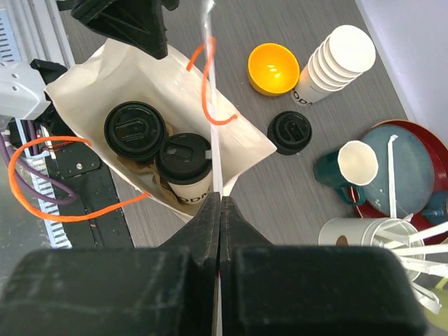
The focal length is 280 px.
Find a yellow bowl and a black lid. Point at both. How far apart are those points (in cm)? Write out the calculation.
Yellow bowl: pixel (273, 66), depth ≈ 59.5 cm
Black lid: pixel (290, 132), depth ≈ 56.0 cm
Difference in the image plane ≈ 15.2 cm
Depth difference = 59.5 - 56.0 = 3.5 cm
Total distance = √(difference in the image plane² + depth difference²) = √(15.2² + 3.5²) = 15.6 cm
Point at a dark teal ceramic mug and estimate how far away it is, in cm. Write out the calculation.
Position in the image: (348, 167)
Edge pixels: (334, 189), (368, 145)
Size in pixels = √((368 - 334)² + (189 - 145)²) = 56 px
True size ≈ 10.4 cm
Distance = focal length × true size / size in pixels = 280 × 10.4 / 56 = 52.0 cm
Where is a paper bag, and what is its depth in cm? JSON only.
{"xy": [120, 73], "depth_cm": 34.5}
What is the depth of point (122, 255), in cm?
3.3
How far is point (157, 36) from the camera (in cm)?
23.7
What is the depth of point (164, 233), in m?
0.52
